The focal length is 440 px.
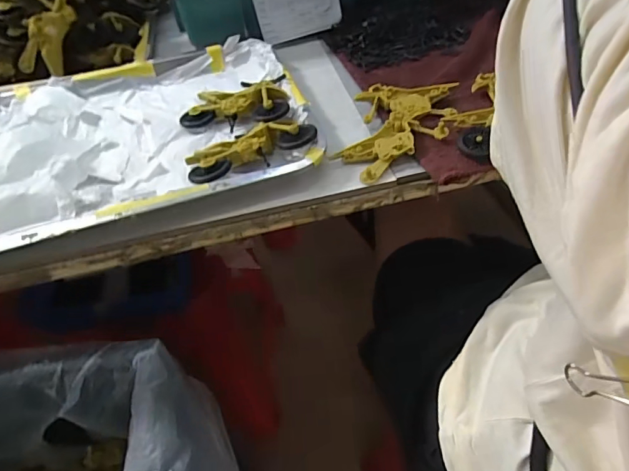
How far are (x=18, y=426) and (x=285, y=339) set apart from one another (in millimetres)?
720

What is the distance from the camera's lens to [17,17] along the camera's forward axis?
52.9 cm

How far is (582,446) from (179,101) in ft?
1.58

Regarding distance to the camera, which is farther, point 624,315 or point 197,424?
point 197,424

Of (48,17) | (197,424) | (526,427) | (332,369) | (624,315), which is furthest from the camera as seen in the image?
(332,369)

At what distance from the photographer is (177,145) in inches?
17.75

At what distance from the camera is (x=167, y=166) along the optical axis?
1.416 ft

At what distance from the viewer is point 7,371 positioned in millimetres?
416

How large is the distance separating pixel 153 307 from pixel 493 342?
52.5 centimetres

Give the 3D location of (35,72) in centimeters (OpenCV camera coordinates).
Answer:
(-33.7, -19.7, 54.2)

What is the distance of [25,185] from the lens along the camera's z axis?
0.38m

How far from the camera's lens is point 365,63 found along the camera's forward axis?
1.742ft

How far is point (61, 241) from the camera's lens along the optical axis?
1.173 ft

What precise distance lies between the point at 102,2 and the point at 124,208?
432 millimetres

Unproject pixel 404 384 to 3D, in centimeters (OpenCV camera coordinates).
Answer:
(8.9, 14.8, 43.4)

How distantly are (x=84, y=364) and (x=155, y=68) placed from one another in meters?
0.35

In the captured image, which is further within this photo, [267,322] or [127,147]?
[267,322]

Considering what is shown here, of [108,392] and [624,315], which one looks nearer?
[624,315]

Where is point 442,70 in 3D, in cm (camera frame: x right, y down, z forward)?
(14.4, -18.5, 49.6)

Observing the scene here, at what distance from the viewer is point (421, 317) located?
0.45 meters

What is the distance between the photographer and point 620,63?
13.9 centimetres

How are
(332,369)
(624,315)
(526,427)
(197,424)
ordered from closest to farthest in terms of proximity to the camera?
1. (624,315)
2. (526,427)
3. (197,424)
4. (332,369)
